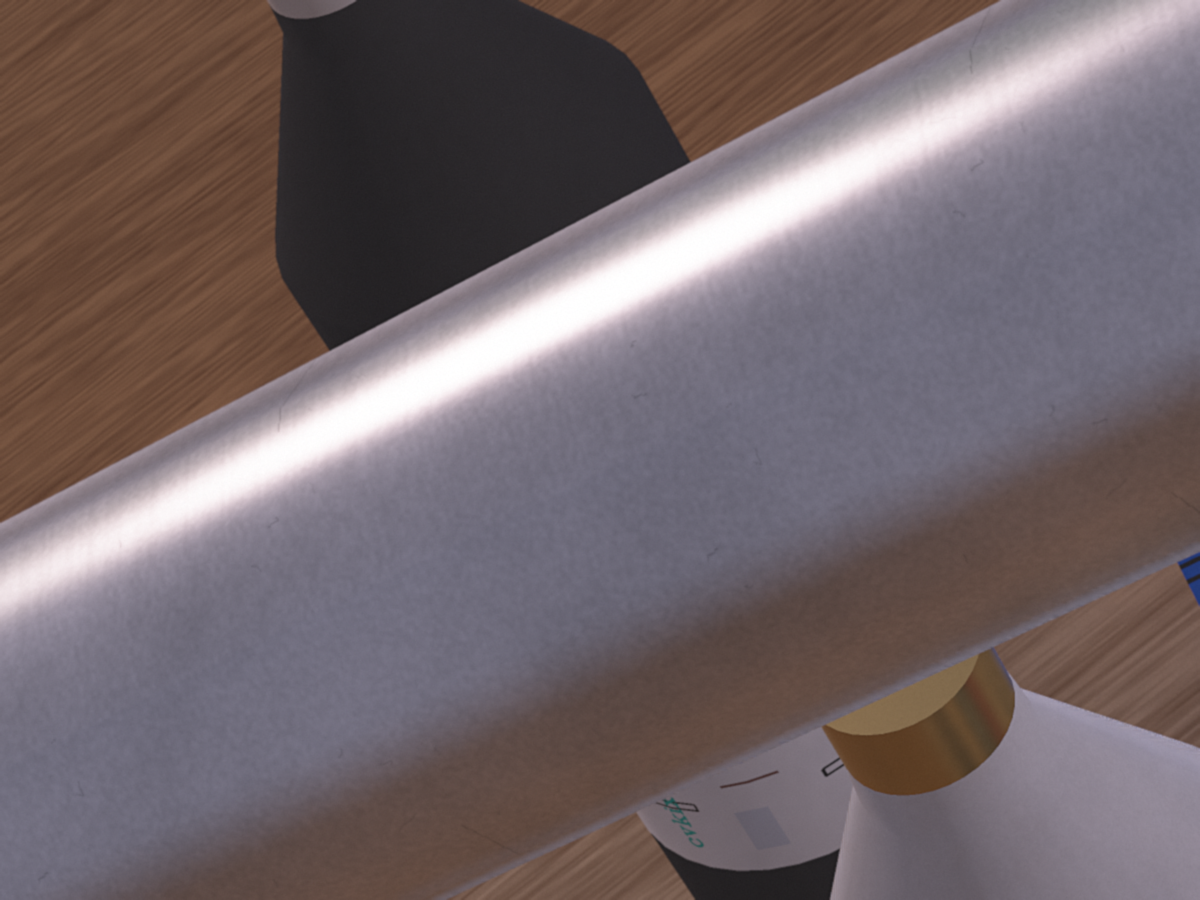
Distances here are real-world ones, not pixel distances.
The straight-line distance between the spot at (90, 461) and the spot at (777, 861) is 138.5 cm.
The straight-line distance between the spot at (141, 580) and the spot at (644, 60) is 193.8 cm.
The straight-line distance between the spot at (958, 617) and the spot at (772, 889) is 58.2 cm.
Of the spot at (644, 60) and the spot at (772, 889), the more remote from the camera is the spot at (644, 60).
